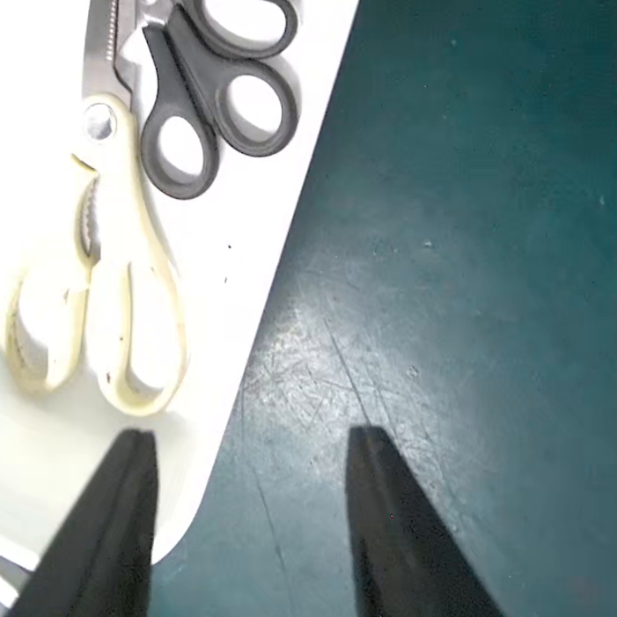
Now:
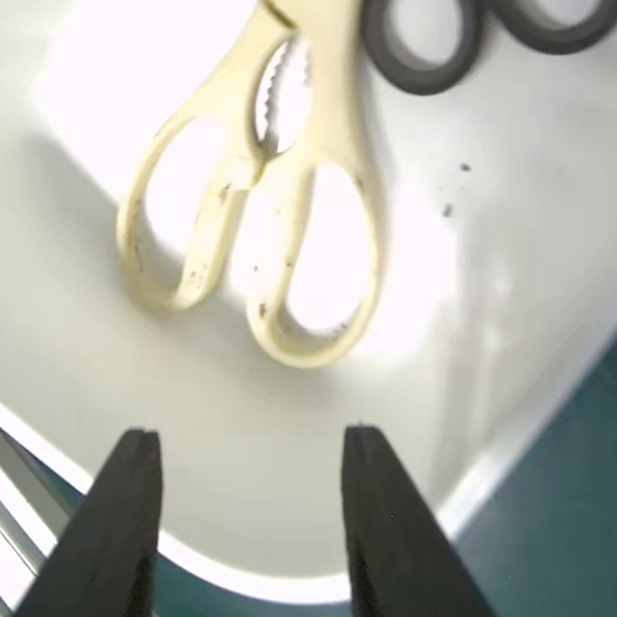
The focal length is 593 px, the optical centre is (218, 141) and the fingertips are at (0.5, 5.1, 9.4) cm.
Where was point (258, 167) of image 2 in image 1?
[88, 271]
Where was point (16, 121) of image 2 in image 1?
out of view
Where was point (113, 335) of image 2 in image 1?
[7, 422]
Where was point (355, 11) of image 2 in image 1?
[132, 151]
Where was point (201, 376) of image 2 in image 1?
[74, 439]
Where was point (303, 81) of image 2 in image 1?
[108, 205]
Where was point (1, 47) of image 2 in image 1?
out of view
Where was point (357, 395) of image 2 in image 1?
[193, 425]
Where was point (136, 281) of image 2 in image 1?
[19, 375]
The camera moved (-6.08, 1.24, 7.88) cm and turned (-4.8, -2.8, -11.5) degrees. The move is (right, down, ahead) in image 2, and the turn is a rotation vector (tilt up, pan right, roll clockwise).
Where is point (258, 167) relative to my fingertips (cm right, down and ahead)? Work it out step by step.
Same point in image 1: (88, 271)
Lens distortion: small
Without the rotation = (88, 271) rotated by (4.8, 2.8, 11.5) degrees = (102, 194)
Shift in x = 102 − 258 = -156 px
Pixels from centre = 102 − 218 = -116 px
Depth = (focal length × move right − pixels from centre × move ahead) ÷ shift = (593 × (-6.08) − (-116) × 7.88) ÷ (-156) = (-3605.44 − (-914.08)) ÷ (-156) = -2691.36 ÷ (-156) = 17.3 cm
Right of the camera = (x − centre x) × depth ÷ focal length = (258 − 218) × 17.3 ÷ 593 = 1.2 cm
Down from the camera = (y − centre y) × depth ÷ focal length = (167 − 141) × 17.3 ÷ 593 = 0.8 cm
Offset = (right, down, depth) − fingertips = (1.2, 0.8, 17.3) − (0.5, 5.1, 9.4) = (0.7, -4.3, 7.9) cm
Between the fingers? no
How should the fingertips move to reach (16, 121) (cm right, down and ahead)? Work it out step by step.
Same point in image 1: out of view, so can't triangulate
Depth ≈ 20.0 cm
Right of the camera = (x − centre x) × depth ÷ focal length = (16 − 218) × 20.0 ÷ 593 = -6.8 cm
Down from the camera = (y − centre y) × depth ÷ focal length = (121 − 141) × 20.0 ÷ 593 = -0.7 cm
Offset = (right, down, depth) − fingertips = (-6.8, -0.7, 20.0) − (0.5, 5.1, 9.4) = (-7.3, -5.8, 10.6) cm
Between the fingers? no
